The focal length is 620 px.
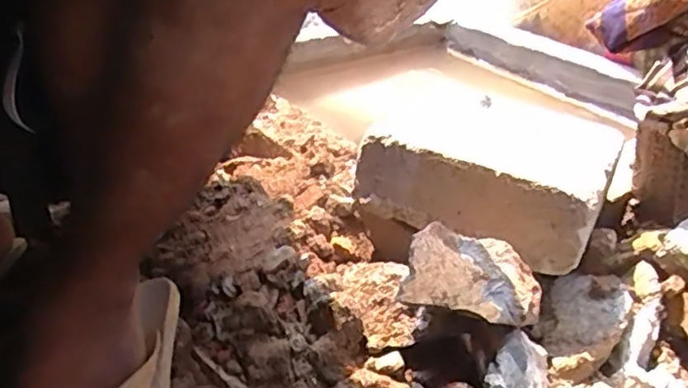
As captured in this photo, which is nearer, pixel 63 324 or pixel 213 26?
pixel 213 26

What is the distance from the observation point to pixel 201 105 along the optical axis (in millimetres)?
294

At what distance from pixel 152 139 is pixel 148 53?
2.05 inches

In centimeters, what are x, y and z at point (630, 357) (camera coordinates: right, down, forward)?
(22.9, 13.0, 49.7)

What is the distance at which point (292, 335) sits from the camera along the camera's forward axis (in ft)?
1.690

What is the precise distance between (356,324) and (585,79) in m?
0.850

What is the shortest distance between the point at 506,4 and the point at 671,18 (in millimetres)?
846

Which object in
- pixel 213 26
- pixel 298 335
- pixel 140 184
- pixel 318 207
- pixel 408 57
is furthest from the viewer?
pixel 408 57

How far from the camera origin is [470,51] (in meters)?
1.343

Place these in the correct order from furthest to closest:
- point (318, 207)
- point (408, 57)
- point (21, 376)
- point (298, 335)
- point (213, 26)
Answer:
1. point (408, 57)
2. point (318, 207)
3. point (298, 335)
4. point (21, 376)
5. point (213, 26)

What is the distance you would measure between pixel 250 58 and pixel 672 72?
45.5 cm

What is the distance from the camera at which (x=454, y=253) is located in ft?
1.510

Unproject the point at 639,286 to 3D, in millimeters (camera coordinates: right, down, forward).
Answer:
(259, 81, 545)

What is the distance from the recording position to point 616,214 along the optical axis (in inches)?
27.25

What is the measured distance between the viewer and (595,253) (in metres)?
0.557

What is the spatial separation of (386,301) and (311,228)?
0.395 ft

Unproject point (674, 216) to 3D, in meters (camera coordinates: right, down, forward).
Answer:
(0.335, 0.023, 0.631)

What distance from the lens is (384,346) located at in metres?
0.490

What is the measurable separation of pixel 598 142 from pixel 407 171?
0.711 m

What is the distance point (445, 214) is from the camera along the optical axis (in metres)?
0.520

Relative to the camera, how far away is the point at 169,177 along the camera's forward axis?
0.334m

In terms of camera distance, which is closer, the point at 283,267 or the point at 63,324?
the point at 63,324

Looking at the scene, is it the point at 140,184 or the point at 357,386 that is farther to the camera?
the point at 357,386
